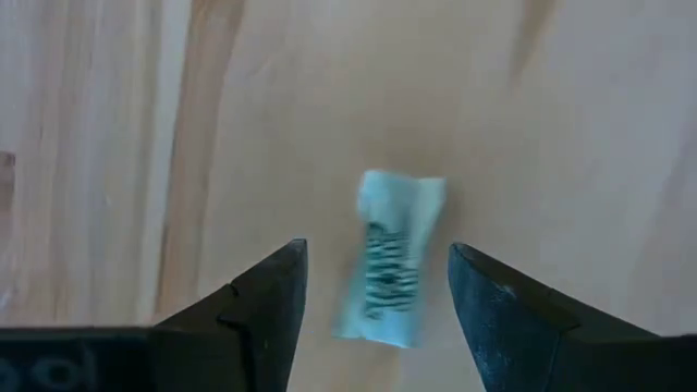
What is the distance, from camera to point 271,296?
0.072m

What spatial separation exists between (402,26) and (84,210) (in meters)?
0.118

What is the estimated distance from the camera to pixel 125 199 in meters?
0.112

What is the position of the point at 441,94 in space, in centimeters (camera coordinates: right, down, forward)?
(3.0, -3.5, 11.8)

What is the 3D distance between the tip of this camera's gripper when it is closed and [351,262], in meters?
0.018

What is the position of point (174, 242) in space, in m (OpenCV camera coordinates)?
(-0.058, 0.014, 0.116)

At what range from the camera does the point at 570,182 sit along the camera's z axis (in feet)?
0.425

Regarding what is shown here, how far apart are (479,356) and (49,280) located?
13.4cm

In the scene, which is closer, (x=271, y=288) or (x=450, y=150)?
(x=271, y=288)

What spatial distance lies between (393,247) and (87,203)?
0.330 feet

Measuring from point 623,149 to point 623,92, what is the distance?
21 mm

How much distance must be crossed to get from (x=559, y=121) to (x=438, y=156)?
4.6 centimetres

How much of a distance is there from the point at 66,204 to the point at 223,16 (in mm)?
77

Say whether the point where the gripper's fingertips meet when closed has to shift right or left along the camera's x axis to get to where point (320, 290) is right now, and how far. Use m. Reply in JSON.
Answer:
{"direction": "left", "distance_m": 0.021}

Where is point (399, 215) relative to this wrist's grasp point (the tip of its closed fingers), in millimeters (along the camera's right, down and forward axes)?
(6, -14, 13)

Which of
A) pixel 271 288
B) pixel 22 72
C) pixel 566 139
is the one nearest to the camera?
pixel 271 288

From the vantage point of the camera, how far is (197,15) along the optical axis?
10.6 centimetres

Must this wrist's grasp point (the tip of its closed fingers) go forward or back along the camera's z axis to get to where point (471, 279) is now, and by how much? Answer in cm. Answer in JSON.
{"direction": "back", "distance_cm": 1.9}

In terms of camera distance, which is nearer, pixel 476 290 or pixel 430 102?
pixel 476 290

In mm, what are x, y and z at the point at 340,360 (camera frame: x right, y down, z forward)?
(-4, 60, 131)

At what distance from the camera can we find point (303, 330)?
0.127 meters

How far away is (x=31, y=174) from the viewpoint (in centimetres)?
10.8

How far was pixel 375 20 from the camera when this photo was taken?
112mm

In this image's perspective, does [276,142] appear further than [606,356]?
Yes

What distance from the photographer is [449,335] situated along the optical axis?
0.441 ft

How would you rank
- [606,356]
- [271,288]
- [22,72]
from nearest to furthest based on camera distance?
[606,356] < [271,288] < [22,72]

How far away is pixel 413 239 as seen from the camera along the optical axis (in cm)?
12.3
